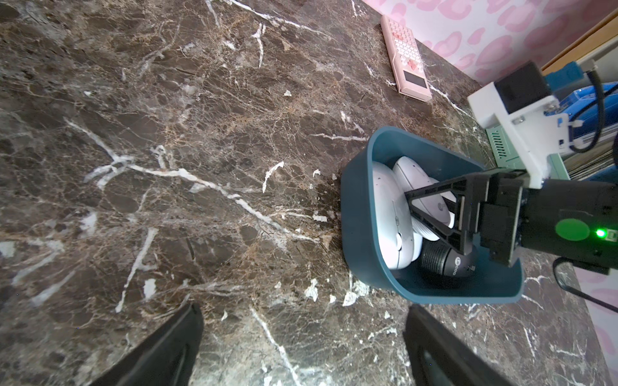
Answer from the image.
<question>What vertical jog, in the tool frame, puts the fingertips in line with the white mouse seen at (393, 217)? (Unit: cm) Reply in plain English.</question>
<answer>The up/down offset of the white mouse seen at (393, 217) from the tool axis, in the gripper's own frame, is 3.2 cm down.</answer>
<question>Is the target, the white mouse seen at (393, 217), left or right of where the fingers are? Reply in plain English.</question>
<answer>Compared with the jaws, the white mouse seen at (393, 217) is off to the right.</answer>
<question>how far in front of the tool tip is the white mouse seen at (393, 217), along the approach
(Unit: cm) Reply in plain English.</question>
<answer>The white mouse seen at (393, 217) lies ahead of the gripper tips, along the gripper axis, by 12.2 cm.</answer>
